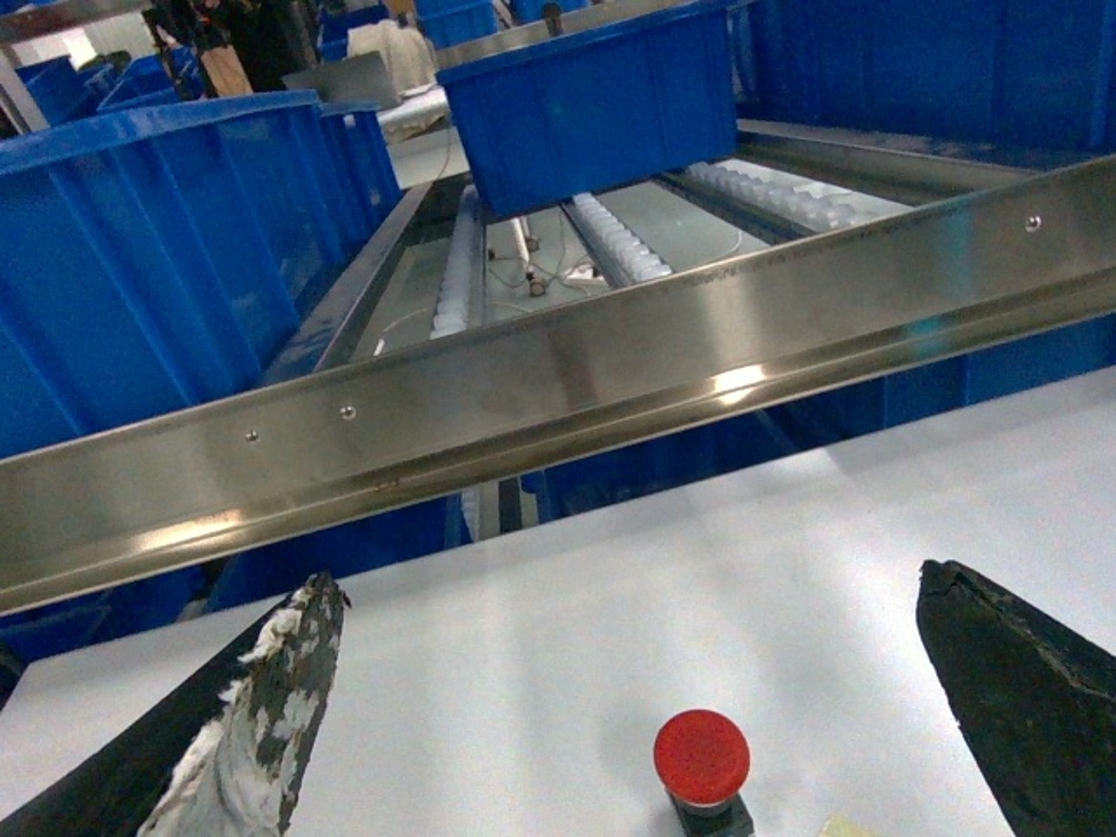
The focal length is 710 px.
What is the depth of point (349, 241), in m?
0.75
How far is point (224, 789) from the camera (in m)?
0.07
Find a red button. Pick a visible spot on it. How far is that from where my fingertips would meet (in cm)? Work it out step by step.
Where the fingertips would meet: pixel (634, 591), depth ~ 10.0 cm
Red button: pixel (701, 762), depth ~ 27.7 cm
Ahead = object depth - fingertip depth = 27.7 - 10.0 = 17.7 cm
Right of the fingertips ~ 4.2 cm
Down from the fingertips ~ 10.8 cm
Distance = sqrt(ahead**2 + right**2 + down**2) = sqrt(17.7**2 + 4.2**2 + 10.8**2) = 21.2 cm
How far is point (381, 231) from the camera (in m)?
0.84
